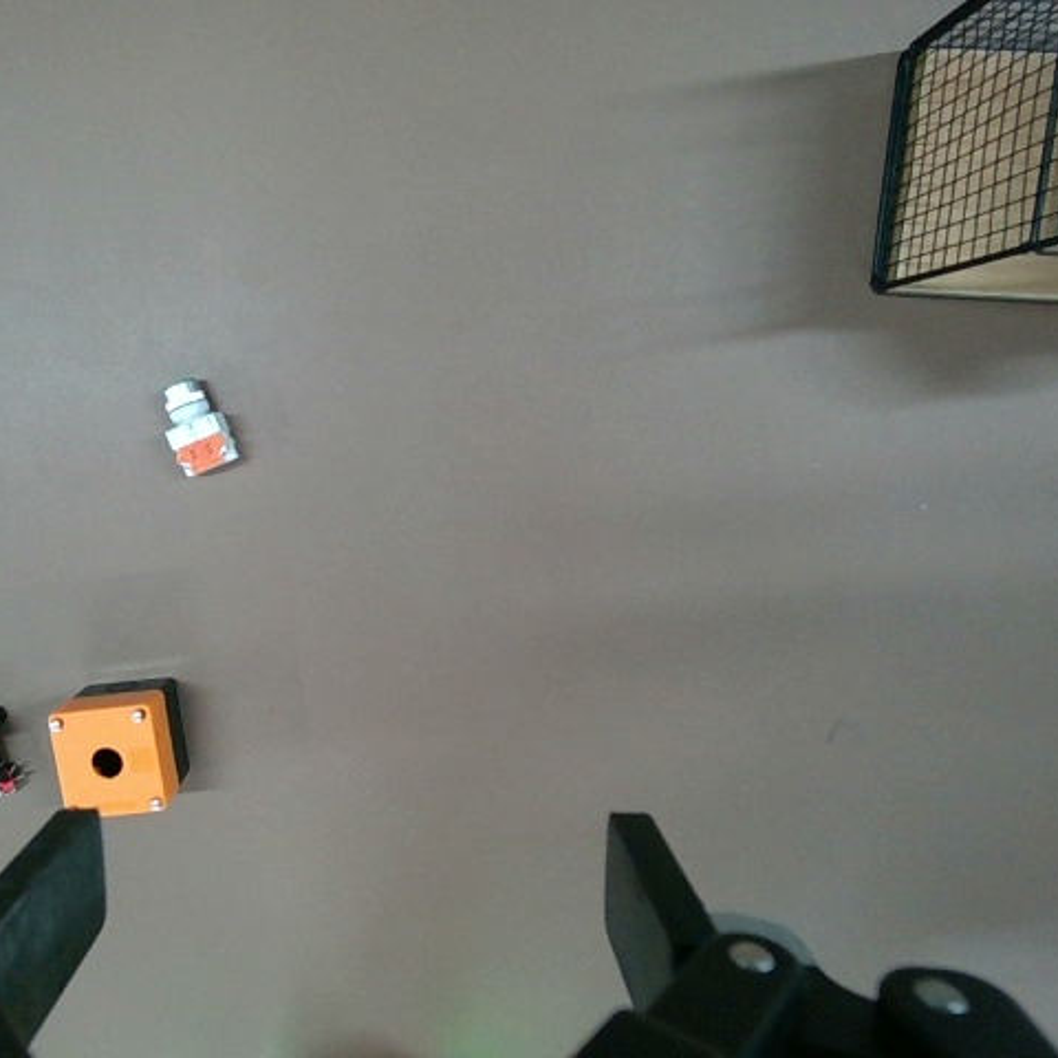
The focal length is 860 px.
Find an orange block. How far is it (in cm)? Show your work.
Position in the image: (120, 737)
Endpoints: (57, 760), (183, 738)
Size in pixels = sqrt((183 - 57)^2 + (760 - 738)^2) = 128 px
True size: about 8.6 cm
Distance = focal length * true size / size in pixels = 860 * 8.6 / 128 = 57.8 cm
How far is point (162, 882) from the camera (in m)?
0.66
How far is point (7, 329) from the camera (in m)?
0.60
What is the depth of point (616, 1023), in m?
0.09
